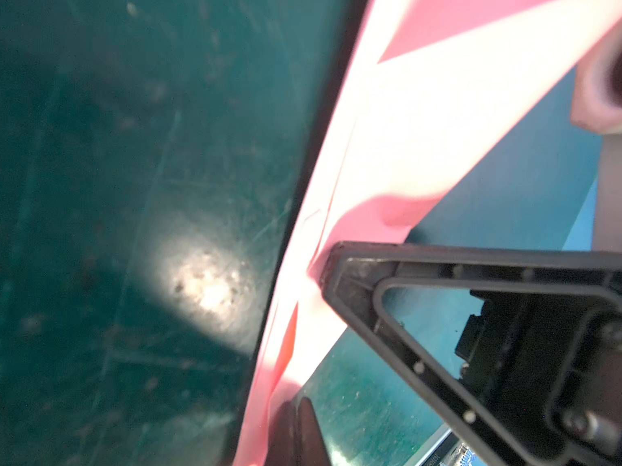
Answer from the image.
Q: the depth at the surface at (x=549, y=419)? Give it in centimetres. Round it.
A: 7
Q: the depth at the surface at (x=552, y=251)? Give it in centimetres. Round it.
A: 7
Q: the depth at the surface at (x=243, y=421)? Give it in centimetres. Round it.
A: 8
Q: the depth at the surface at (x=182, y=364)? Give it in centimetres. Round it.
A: 6
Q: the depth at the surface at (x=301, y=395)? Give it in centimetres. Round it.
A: 9
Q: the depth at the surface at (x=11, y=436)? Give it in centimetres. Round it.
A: 4
